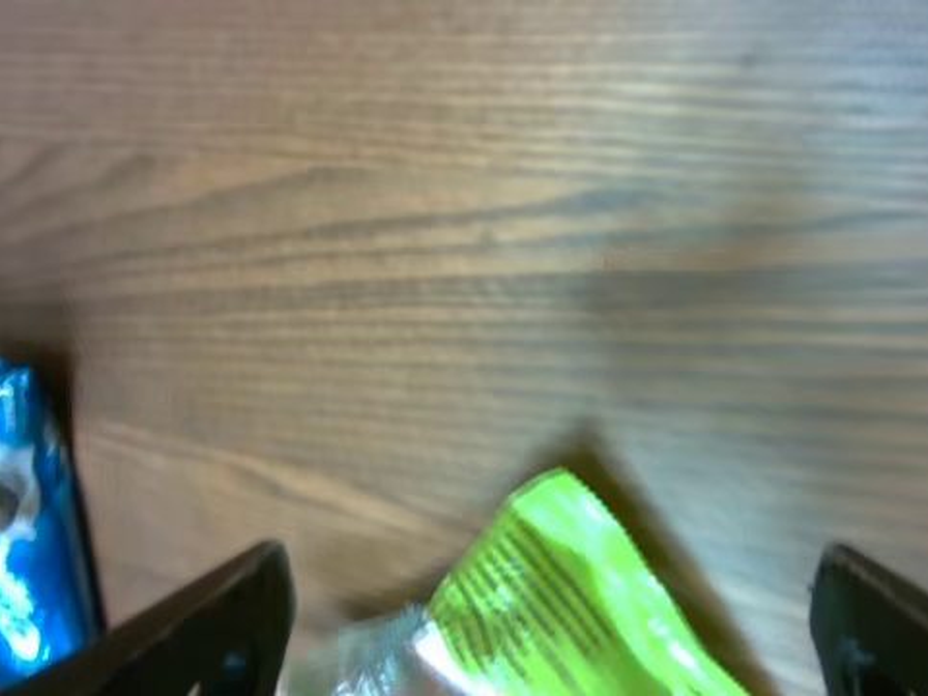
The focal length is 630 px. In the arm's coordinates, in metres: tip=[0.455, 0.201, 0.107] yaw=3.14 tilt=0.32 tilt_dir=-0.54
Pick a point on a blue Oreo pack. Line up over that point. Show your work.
Blue Oreo pack: pixel (16, 534)
Going straight down, the gripper lands at: (648, 363)
Gap right in the image ≈ -0.270 m
Gap up in the image ≈ -0.093 m
Image right, in the arm's axes = (cos(yaw), sin(yaw)) = (cos(3.14), sin(3.14)) = (-1.000, 0.002)
Image up, in the arm's axes = (-sin(yaw), cos(yaw)) = (-0.002, -1.000)
Move = gap right * image right + gap up * image up = -0.270 * (-1.000, 0.002) + (-0.093) * (-0.002, -1.000) = (0.270, 0.092) m
Goal = tip + move = (0.455, 0.201) + (0.270, 0.092) = (0.725, 0.293) m
Length of the move = sqrt(0.270^2 + 0.092^2) = 0.285 m
Already lined up (within 0.02 m)? 0.285 >= 0.02, so no
